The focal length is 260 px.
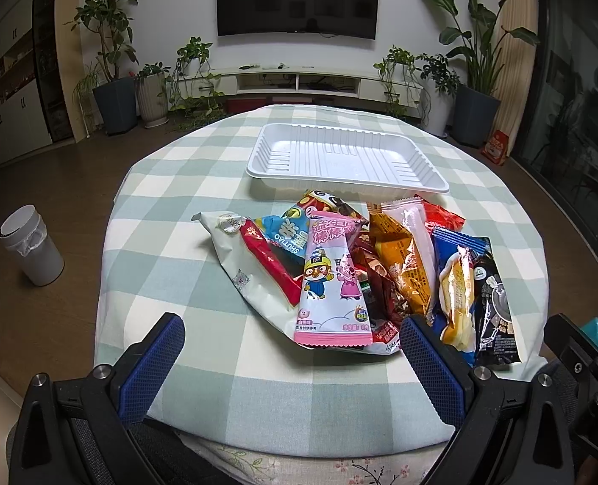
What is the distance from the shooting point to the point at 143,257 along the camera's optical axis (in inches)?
10.04

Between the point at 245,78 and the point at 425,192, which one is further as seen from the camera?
the point at 245,78

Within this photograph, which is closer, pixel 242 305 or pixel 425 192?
pixel 242 305

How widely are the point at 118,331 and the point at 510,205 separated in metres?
0.603

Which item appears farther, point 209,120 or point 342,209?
point 209,120

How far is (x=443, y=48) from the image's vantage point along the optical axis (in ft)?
5.253

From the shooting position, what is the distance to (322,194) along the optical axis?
26.3 cm

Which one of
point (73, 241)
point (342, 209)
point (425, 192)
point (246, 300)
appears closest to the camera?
point (246, 300)

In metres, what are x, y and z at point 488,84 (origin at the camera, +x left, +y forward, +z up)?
(-1.628, 1.483, 1.341)

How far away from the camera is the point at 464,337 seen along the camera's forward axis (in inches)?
6.47

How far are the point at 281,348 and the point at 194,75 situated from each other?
90.51 inches

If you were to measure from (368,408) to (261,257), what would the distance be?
14.9 centimetres

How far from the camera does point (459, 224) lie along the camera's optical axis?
11.25 inches

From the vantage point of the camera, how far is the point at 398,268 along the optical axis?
7.86 inches

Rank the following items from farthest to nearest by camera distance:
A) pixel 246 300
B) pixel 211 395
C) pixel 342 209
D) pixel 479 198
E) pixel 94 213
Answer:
pixel 94 213 > pixel 479 198 > pixel 342 209 > pixel 246 300 > pixel 211 395

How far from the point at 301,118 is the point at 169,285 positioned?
0.492 m

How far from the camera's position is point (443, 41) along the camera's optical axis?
1.234 m

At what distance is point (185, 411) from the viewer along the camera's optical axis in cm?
14.9

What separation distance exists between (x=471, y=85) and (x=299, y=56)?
1.539 m

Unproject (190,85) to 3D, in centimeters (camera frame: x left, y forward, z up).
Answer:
(89.4, 176.5, 131.3)

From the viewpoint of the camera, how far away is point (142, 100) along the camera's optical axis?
1.761m

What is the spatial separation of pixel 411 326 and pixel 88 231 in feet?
4.924

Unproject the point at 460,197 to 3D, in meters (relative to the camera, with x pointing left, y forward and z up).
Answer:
(-0.268, 0.369, 0.073)
